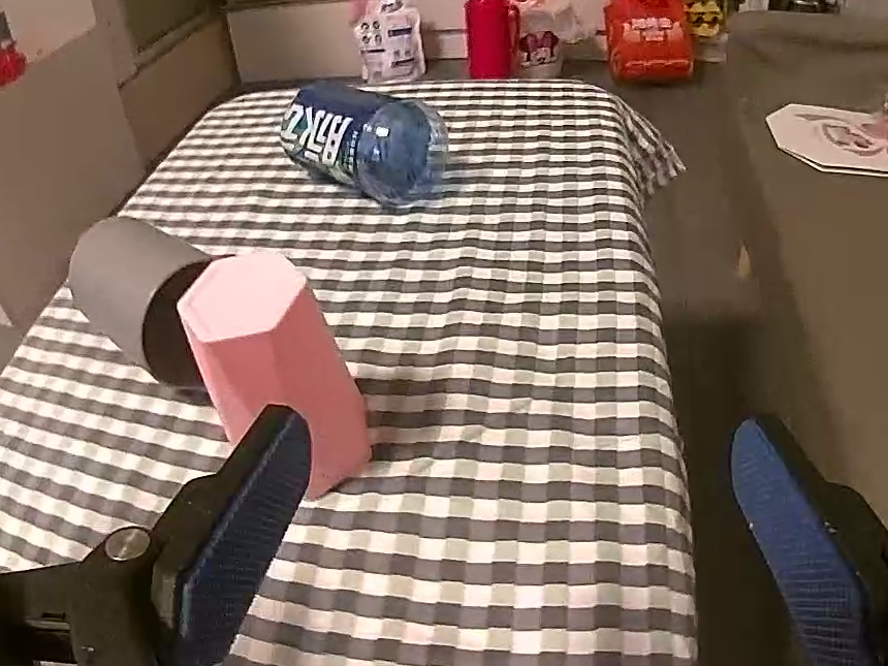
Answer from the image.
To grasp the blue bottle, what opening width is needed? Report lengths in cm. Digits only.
6.3
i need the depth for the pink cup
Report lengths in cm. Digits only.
21.1
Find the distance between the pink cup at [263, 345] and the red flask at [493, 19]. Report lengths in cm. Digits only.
148.1
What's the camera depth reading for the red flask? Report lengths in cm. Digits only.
155.9
